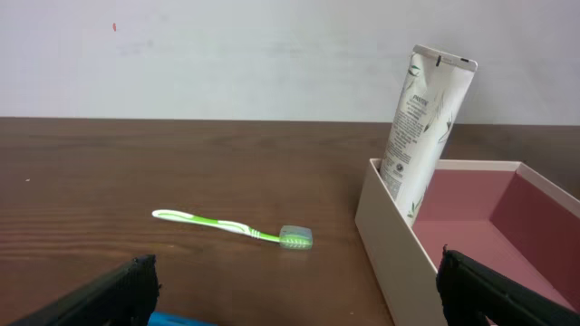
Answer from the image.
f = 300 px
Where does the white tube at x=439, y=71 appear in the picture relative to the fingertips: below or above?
above
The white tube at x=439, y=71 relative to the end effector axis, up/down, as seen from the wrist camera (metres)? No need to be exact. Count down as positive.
-0.03
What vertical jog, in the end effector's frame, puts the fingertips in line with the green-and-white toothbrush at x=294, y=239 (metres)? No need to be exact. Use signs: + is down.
0.14
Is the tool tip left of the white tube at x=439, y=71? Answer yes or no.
yes
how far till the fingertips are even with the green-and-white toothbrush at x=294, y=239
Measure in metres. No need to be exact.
0.18
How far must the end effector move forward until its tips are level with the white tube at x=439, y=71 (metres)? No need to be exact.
0.18
